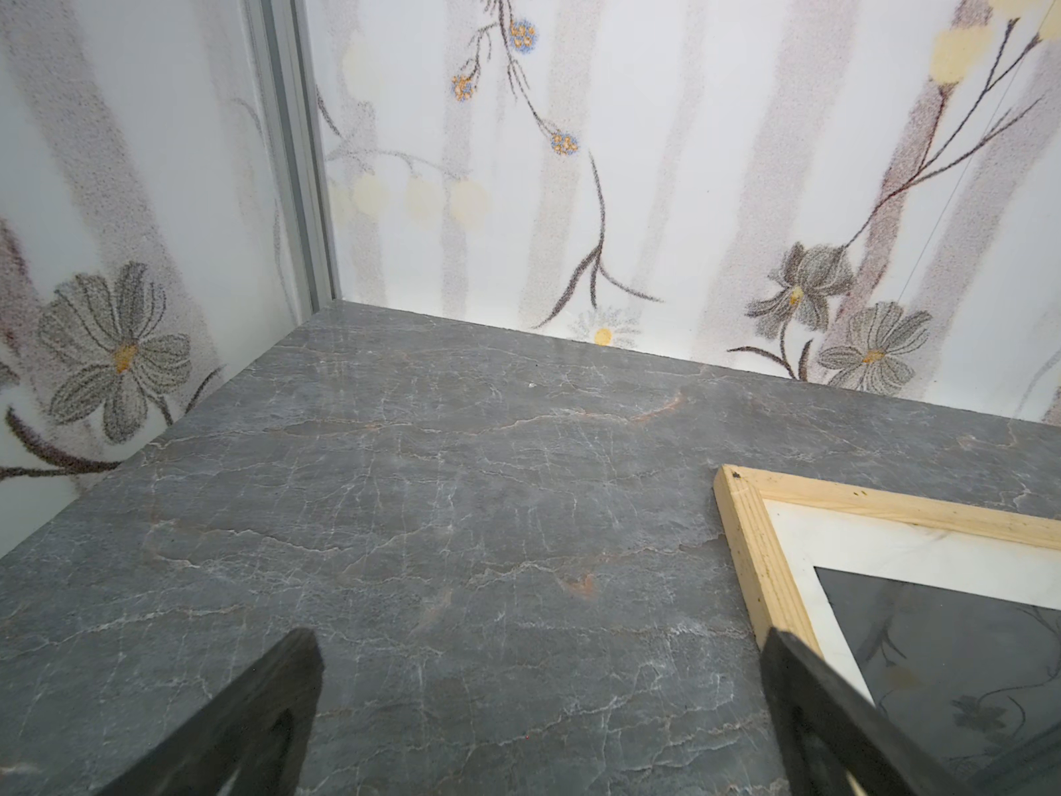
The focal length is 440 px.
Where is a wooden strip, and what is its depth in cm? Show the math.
Pixel: (773, 601)
Edges: (737, 572), (784, 556)
Size in pixels = sqrt((784 - 737)**2 + (572 - 556)**2) = 50 px
Physical size ~ 2.7 cm
Depth = focal length * physical size / size in pixels = 440 * 2.7 / 50 = 23.8 cm
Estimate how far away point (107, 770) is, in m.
0.158
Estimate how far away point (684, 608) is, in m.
0.236
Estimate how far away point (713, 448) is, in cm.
35.1
